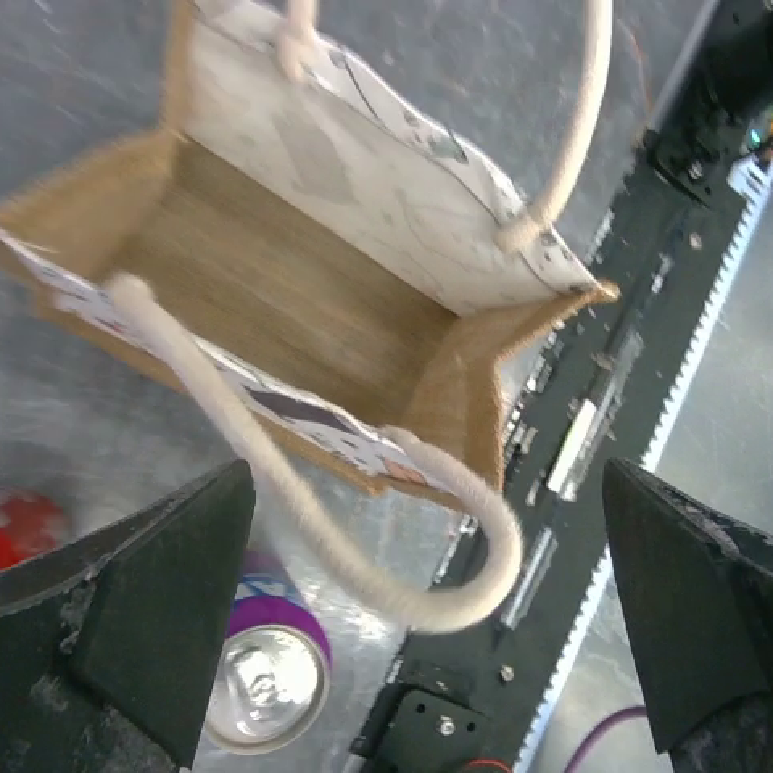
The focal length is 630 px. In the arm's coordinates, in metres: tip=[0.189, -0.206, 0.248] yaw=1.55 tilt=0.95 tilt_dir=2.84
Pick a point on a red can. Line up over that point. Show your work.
Red can: pixel (2, 527)
Where the gripper would land: (323, 437)
Offset right in the image ~ -0.122 m
Offset up in the image ~ -0.034 m
Image right, in the arm's axes = (cos(yaw), sin(yaw)) = (cos(1.55), sin(1.55)) = (0.021, 1.000)
Image up, in the arm's axes = (-sin(yaw), cos(yaw)) = (-1.000, 0.021)
Move = offset right * image right + offset up * image up = -0.122 * (0.021, 1.000) + (-0.034) * (-1.000, 0.021) = (0.031, -0.123) m
New position = tip + move = (0.189, -0.206) + (0.031, -0.123) = (0.220, -0.329) m
Length of the move = sqrt(0.031**2 + (-0.123)**2) = 0.127 m
Lined up already (within 0.02 m)? 0.127 >= 0.02, so no
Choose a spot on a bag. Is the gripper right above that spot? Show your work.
Bag: pixel (311, 224)
Where the gripper would land: (323, 437)
Offset right in the image ~ 0.017 m
Offset up in the image ~ 0.121 m
Image right, in the arm's axes = (cos(yaw), sin(yaw)) = (cos(1.55), sin(1.55)) = (0.021, 1.000)
Image up, in the arm's axes = (-sin(yaw), cos(yaw)) = (-1.000, 0.021)
Move = offset right * image right + offset up * image up = 0.017 * (0.021, 1.000) + 0.121 * (-1.000, 0.021) = (-0.121, 0.020) m
New position = tip + move = (0.189, -0.206) + (-0.121, 0.020) = (0.068, -0.186) m
Length of the move = sqrt((-0.121)**2 + 0.020**2) = 0.123 m
Lined up (within 0.02 m)? 0.123 >= 0.02, so no
